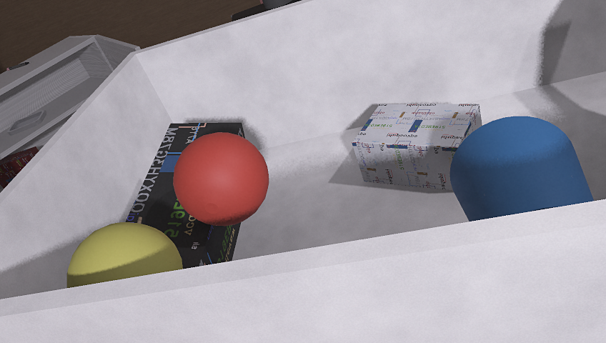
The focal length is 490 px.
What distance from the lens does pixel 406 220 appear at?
17.95 inches

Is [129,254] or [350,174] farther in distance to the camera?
[350,174]

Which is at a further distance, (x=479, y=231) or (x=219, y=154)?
(x=219, y=154)

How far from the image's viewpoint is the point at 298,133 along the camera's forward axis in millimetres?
629

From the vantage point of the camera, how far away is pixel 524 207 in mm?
274

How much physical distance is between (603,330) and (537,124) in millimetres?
161

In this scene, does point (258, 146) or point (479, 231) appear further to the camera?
point (258, 146)

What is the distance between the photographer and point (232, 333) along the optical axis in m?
0.243

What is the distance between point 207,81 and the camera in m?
0.597

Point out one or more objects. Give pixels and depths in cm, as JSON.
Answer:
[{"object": "box", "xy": [414, 143], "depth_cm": 45.8}]

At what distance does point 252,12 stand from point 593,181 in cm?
153.8

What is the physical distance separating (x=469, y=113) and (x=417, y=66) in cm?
11.5

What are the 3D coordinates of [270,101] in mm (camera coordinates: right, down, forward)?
(-40, -86, 605)

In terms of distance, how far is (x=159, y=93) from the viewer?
612 millimetres

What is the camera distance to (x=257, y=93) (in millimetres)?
599

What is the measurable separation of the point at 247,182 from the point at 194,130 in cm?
14.8

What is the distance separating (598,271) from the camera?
0.638 feet

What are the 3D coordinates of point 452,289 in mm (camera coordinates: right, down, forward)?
(64, 50, 209)
